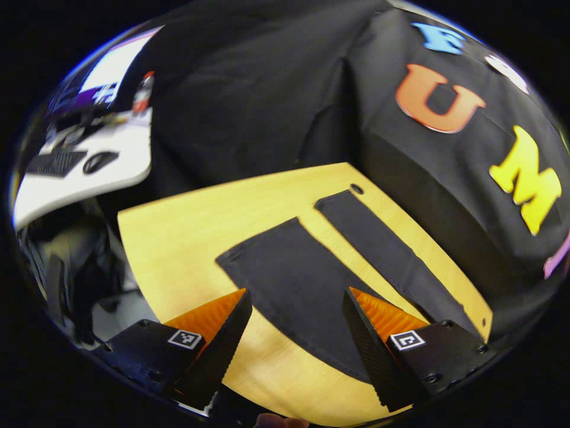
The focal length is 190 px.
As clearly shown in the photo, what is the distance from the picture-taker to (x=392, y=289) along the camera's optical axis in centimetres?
29.3

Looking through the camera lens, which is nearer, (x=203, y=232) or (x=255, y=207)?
(x=203, y=232)

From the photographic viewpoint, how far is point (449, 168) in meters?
0.438

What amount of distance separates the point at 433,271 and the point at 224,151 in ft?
2.932

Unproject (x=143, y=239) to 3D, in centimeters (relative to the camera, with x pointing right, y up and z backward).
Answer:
(-20.7, -4.0, -21.8)

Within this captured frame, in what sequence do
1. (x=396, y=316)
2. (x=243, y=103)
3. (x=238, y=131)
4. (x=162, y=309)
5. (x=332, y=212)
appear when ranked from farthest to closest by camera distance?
(x=238, y=131), (x=243, y=103), (x=332, y=212), (x=162, y=309), (x=396, y=316)

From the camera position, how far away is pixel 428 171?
496 millimetres

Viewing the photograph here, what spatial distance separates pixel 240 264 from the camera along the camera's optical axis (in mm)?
252

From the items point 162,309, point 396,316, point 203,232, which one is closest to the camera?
point 396,316

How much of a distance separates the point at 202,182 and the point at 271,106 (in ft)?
1.610

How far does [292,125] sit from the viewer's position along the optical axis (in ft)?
2.413

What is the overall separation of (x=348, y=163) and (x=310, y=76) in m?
0.456

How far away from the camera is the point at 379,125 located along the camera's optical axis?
0.569 m

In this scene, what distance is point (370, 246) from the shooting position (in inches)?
14.08

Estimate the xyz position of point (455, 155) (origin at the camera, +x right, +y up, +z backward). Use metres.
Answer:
(0.552, 0.228, -0.407)

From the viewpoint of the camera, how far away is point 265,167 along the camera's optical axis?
33.91 inches

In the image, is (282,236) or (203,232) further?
(282,236)

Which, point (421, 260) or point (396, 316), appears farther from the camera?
point (421, 260)

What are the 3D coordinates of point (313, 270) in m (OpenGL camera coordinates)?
(0.043, -0.101, -0.283)

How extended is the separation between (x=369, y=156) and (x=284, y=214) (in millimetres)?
503

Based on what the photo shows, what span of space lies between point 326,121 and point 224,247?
74.2 centimetres

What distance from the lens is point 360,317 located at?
93mm

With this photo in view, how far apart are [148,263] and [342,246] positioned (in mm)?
323
